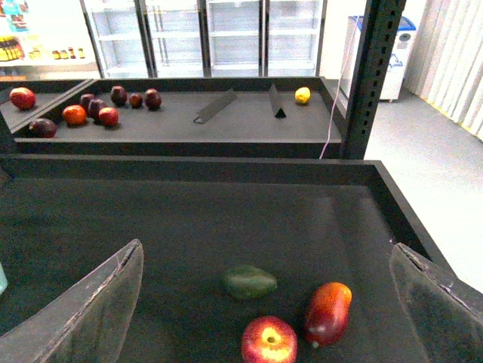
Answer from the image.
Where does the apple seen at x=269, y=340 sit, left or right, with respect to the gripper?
Right
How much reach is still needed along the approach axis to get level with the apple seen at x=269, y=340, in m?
Approx. 0.178 m
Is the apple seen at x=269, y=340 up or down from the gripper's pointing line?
Down
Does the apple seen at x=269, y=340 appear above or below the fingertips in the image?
Below
